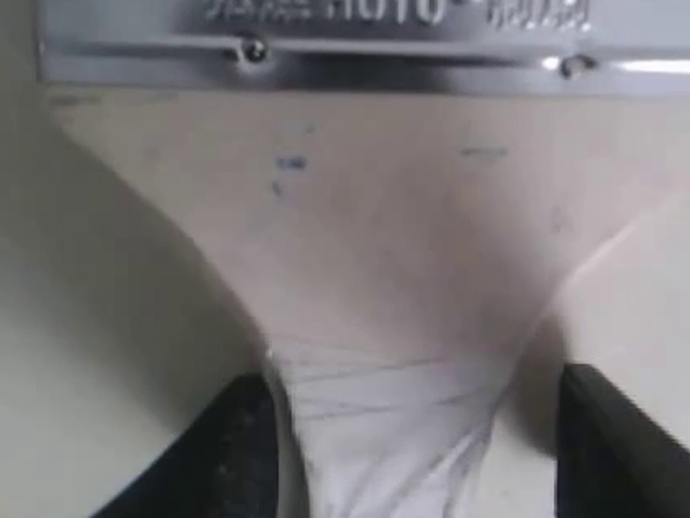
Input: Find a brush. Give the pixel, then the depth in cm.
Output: <404, 222>, 11.1 cm
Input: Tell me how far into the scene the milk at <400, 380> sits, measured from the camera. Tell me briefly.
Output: This photo doesn't show any milk.
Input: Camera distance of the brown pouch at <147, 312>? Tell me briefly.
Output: I can't find the brown pouch in this picture.
